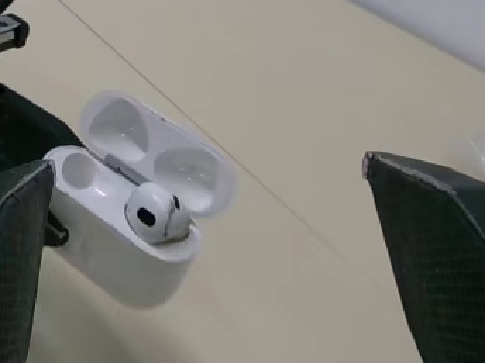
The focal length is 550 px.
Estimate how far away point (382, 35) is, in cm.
64.3
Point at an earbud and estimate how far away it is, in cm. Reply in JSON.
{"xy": [157, 217], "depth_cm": 13.9}
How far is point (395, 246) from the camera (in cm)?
9.2
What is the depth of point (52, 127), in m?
0.186
